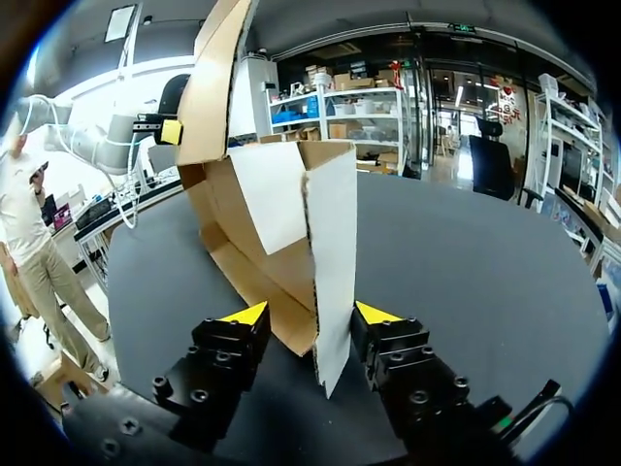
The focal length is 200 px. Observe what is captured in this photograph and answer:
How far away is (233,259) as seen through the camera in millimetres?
245

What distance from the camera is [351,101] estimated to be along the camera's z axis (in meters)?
2.453

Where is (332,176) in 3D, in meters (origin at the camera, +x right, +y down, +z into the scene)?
(0.006, -0.018, 0.064)

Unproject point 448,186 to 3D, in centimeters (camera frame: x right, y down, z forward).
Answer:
(36.4, -12.4, 45.0)

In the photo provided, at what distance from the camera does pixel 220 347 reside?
0.069 m

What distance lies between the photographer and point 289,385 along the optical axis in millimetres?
110

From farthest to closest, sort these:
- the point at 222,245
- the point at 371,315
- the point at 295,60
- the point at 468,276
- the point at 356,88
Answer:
the point at 295,60
the point at 356,88
the point at 222,245
the point at 468,276
the point at 371,315

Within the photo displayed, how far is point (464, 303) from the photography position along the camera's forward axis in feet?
0.482

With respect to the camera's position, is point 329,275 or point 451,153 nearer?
point 329,275

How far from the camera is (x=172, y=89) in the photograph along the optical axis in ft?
0.601

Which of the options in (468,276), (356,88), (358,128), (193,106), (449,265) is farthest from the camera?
(358,128)

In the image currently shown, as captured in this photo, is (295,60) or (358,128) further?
(295,60)

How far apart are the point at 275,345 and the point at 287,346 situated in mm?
14

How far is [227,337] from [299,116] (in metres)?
3.514

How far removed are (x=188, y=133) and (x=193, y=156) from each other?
41 mm

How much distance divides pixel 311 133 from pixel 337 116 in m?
0.545

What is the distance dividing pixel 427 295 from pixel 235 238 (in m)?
0.235

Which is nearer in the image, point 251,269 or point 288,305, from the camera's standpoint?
point 288,305

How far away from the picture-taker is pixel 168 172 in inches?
80.16

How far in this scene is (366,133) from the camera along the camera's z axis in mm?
2459

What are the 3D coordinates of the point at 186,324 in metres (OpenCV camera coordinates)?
(-0.122, 0.088, 0.156)

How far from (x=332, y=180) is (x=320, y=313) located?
4.9 centimetres

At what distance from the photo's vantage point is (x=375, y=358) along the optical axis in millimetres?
69
